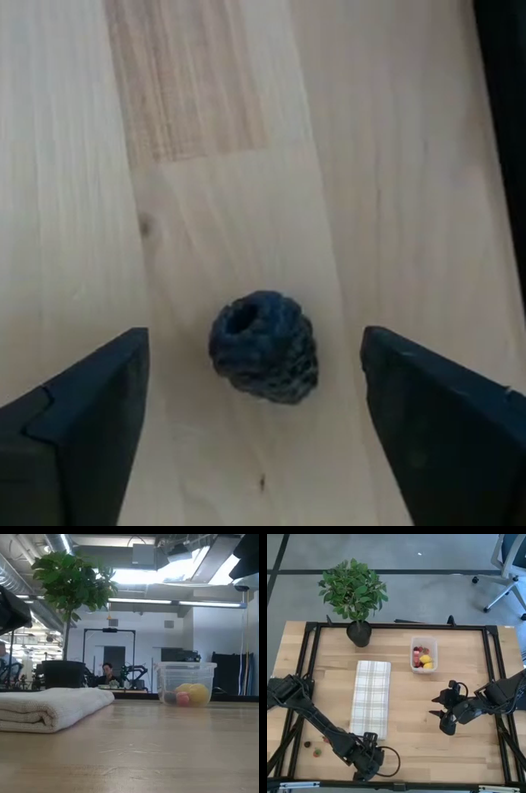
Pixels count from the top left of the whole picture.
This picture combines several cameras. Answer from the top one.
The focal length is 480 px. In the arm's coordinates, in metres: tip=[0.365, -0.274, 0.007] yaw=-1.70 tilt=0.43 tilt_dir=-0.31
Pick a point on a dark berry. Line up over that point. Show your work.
Dark berry: pixel (265, 347)
Spot straight below the gripper: (244, 350)
Gap right in the image ≈ 0.003 m
Gap up in the image ≈ 0.001 m
Image right, in the arm's axes = (cos(yaw), sin(yaw)) = (cos(-1.70), sin(-1.70)) = (-0.129, -0.992)
Image up, in the arm's axes = (-sin(yaw), cos(yaw)) = (0.992, -0.129)
Move = gap right × image right + gap up × image up = 0.003 × (-0.129, -0.992) + 0.001 × (0.992, -0.129) = (0.001, -0.003) m
New position = tip + move = (0.365, -0.274) + (0.001, -0.003) = (0.366, -0.277) m
Length of the move = √(0.001² + (-0.003)²) = 0.003 m
Lined up to begin with (within 0.02 m)? 0.003 < 0.02, so yes
